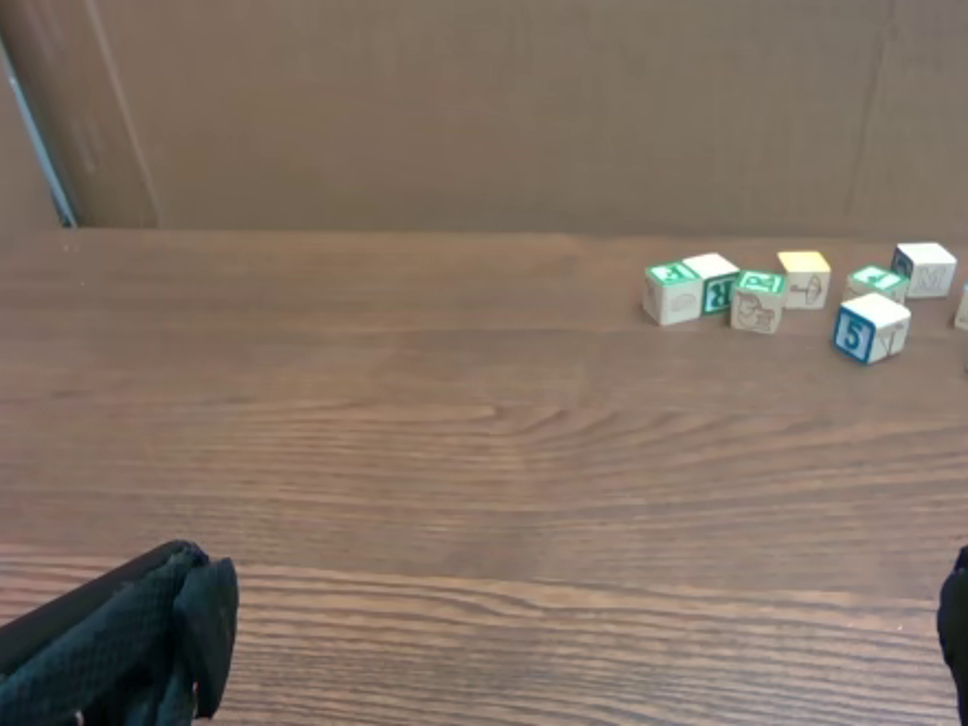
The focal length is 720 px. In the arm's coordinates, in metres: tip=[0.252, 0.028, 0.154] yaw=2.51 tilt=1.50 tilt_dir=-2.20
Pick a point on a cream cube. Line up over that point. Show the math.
Cream cube: pixel (806, 266)
Going straight down, the gripper lands: below the picture
Offset right in the picture ~ 0.161 m
Offset up in the picture ~ 0.376 m
Picture right, in the arm's axes = (cos(yaw), sin(yaw)) = (cos(2.51), sin(2.51)) = (-0.807, 0.590)
Picture up, in the arm's axes = (-sin(yaw), cos(yaw)) = (-0.590, -0.807)
Move = offset right * picture right + offset up * picture up = 0.161 * (-0.807, 0.590) + 0.376 * (-0.590, -0.807) = (-0.352, -0.208) m
Target = tip + move = (0.252, 0.028) + (-0.352, -0.208) = (-0.100, -0.180) m
Length of the move = sqrt((-0.352)**2 + (-0.208)**2) = 0.409 m
Lined up to begin with (within 0.02 m)? 0.409 >= 0.02, so no
